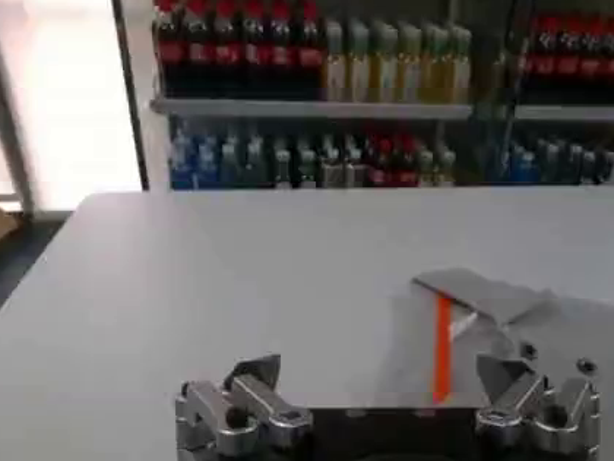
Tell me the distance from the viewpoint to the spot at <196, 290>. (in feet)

1.5

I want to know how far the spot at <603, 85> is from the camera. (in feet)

4.6

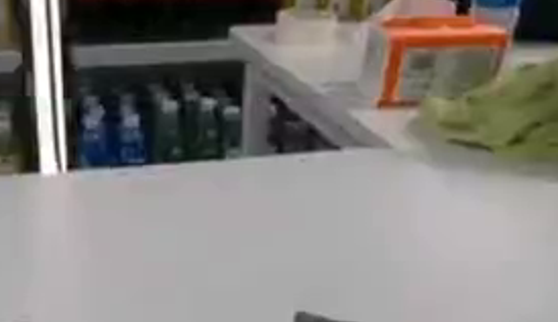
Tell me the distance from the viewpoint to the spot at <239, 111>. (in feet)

4.7

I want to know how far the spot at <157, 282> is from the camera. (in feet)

1.4

